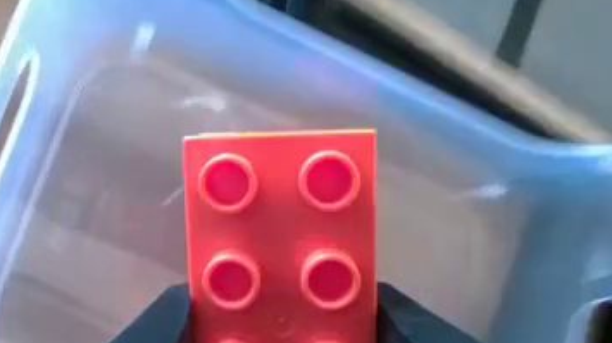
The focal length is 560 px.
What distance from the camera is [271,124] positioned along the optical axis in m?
0.218

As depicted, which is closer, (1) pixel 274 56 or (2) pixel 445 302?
(1) pixel 274 56

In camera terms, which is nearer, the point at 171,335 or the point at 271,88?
the point at 171,335

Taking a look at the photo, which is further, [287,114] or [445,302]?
[445,302]

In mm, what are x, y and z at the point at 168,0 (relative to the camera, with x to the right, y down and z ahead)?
(-42, -52, 168)

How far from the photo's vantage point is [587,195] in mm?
234

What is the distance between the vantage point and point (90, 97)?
0.190 m

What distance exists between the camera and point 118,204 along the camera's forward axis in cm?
19.2

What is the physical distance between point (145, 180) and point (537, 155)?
0.135 meters

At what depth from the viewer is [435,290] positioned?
0.243 m

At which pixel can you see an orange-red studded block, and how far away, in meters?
[281, 247], 0.092 meters

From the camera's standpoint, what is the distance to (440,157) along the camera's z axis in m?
0.243

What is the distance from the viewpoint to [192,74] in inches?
8.04

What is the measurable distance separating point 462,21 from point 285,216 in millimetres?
760

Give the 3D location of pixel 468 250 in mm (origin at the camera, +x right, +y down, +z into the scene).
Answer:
(69, 35, 252)

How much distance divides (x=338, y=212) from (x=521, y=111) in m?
0.187

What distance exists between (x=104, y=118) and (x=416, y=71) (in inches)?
4.87

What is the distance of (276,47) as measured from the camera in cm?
17.6

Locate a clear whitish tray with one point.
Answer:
(6, 299)
